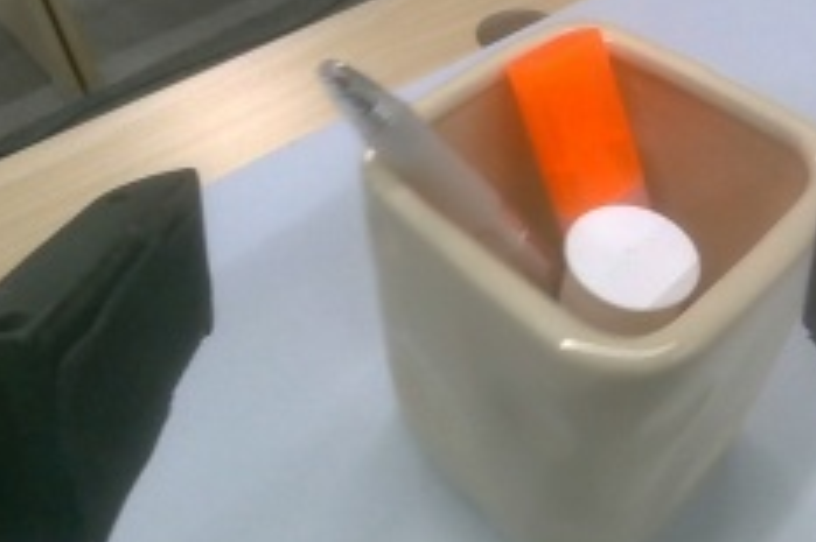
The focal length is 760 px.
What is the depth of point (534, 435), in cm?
14.7
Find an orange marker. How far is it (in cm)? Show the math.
Pixel: (562, 75)
Endpoints: (532, 142), (625, 112)
Apparent size = sqrt((625 - 532)^2 + (142 - 112)^2) = 98 px
Actual size ≈ 2.3 cm
Distance from the camera = focal length * actual size / apparent size = 760 * 2.3 / 98 = 17.8 cm
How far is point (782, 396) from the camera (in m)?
0.23
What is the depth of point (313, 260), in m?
0.28
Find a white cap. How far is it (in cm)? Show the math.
Pixel: (632, 274)
Endpoints: (569, 271), (698, 271)
Apparent size = 698 - 569 = 129 px
Actual size ≈ 2.5 cm
Distance from the camera = focal length * actual size / apparent size = 760 * 2.5 / 129 = 14.7 cm
